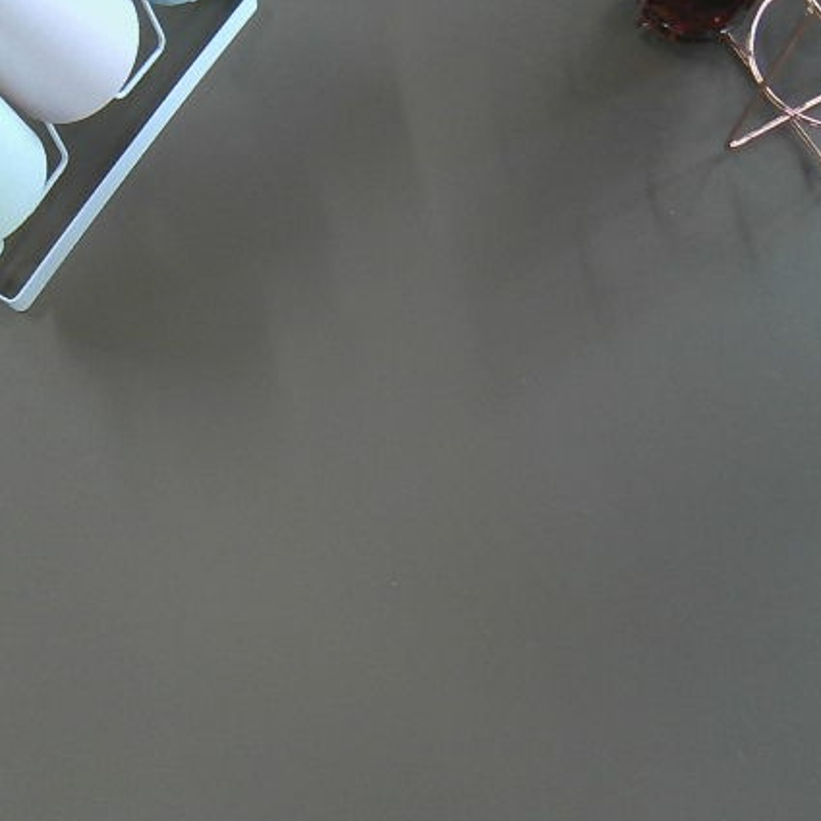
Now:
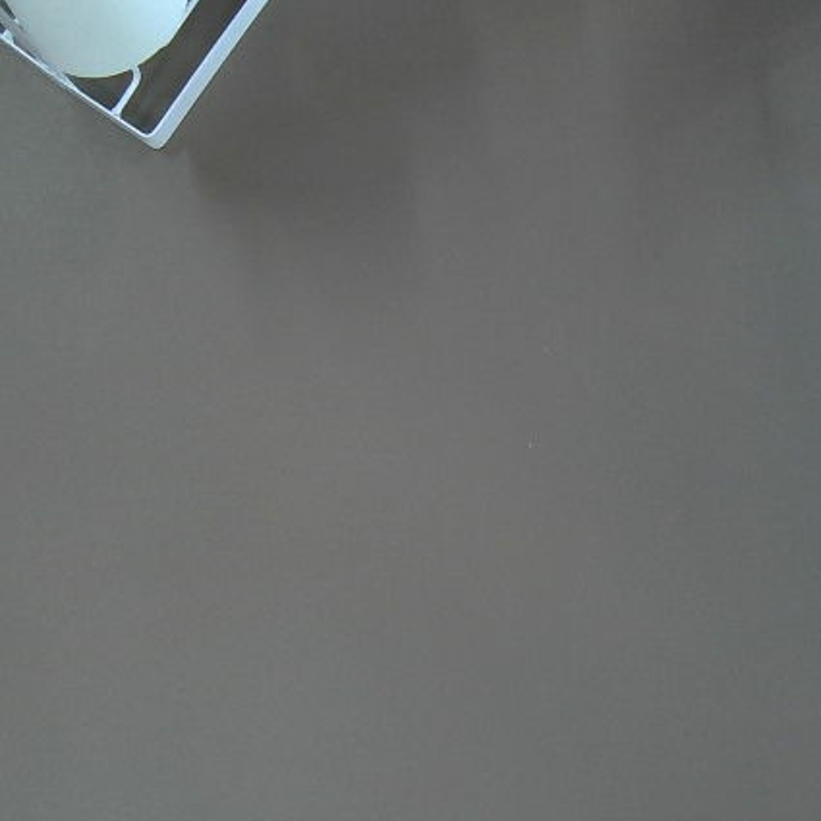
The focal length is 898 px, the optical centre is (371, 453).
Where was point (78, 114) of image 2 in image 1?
out of view
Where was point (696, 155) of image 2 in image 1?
[529, 309]
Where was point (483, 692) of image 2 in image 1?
out of view
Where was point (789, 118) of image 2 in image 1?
[608, 275]
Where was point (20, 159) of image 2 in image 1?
out of view
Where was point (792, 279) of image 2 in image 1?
[623, 418]
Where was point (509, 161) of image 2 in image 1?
[360, 318]
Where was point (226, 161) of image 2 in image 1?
[90, 323]
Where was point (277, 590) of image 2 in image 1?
[149, 748]
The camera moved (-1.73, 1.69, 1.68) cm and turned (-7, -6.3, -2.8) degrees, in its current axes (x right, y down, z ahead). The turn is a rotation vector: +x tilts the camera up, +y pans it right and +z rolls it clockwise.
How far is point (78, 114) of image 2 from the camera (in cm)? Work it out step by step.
Same point in image 1: out of view, so can't triangulate
Depth by eye ~ 48.5 cm
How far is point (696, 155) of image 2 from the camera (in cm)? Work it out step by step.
Same point in image 1: (529, 309)
Lens distortion: small
Without the rotation = (529, 309) rotated by (7, 6.3, 2.8) degrees = (649, 199)
Shift in x = 649 - 696 = -47 px
Pixels from centre = 649 - 371 = 278 px
Depth = (focal length * move right - pixels from centre * move ahead) / shift = (898 * (-1.73) - 278 * 1.68) / (-47) = (-1553.54 - 467.04) / (-47) = -2020.58 / (-47) = 43.0 cm
